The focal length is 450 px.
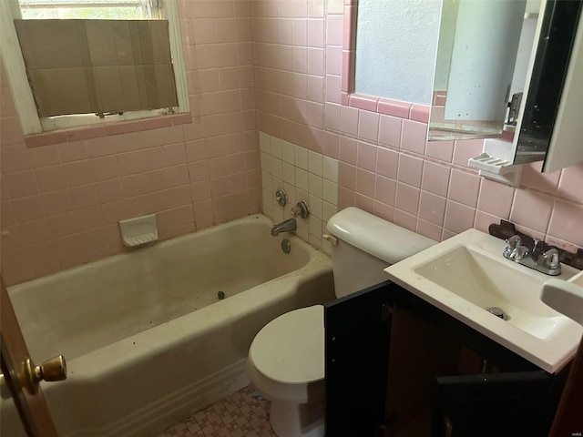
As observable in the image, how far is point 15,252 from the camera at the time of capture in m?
1.88

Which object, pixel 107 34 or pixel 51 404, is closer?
pixel 51 404

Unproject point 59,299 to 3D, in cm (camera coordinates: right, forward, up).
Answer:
(-105, 201, -37)

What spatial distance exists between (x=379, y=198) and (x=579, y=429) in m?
1.26

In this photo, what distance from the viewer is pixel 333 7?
1.65 m

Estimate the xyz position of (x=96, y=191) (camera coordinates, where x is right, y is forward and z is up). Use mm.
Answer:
(-871, 1987, 120)

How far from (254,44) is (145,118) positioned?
641 mm

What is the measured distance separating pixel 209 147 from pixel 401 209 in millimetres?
1062

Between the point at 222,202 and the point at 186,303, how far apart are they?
22.1 inches

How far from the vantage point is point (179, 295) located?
2324 millimetres

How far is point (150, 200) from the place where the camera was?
215cm

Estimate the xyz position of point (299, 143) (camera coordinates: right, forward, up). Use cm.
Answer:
(4, 204, 34)

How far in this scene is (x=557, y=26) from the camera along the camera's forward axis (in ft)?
2.93

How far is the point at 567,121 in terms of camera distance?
98cm

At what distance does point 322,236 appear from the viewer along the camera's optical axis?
6.84 feet

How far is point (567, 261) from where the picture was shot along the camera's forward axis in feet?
3.87

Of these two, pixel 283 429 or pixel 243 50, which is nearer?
pixel 283 429

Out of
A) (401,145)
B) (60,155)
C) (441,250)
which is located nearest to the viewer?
(441,250)

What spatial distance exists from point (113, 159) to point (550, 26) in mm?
1712

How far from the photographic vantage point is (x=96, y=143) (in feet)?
6.30

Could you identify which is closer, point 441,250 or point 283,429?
point 441,250

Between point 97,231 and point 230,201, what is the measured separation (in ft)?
2.24

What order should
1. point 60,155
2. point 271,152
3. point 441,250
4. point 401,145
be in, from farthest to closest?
point 271,152, point 60,155, point 401,145, point 441,250
